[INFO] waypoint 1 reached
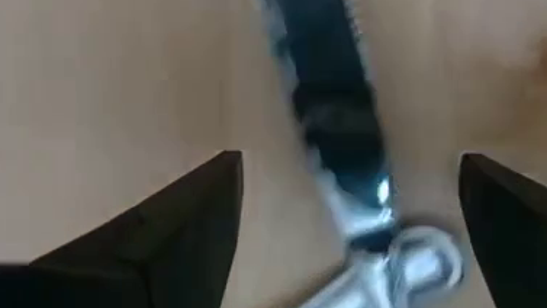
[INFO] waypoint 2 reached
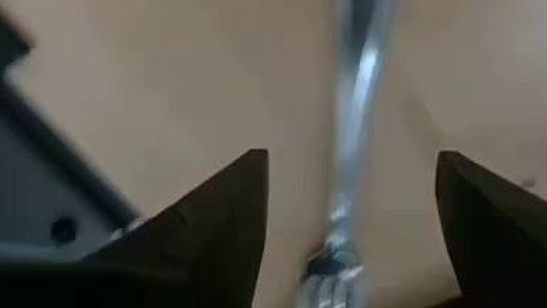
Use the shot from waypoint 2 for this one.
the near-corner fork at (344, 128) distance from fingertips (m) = 0.066
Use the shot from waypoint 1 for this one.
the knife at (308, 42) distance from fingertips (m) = 0.031
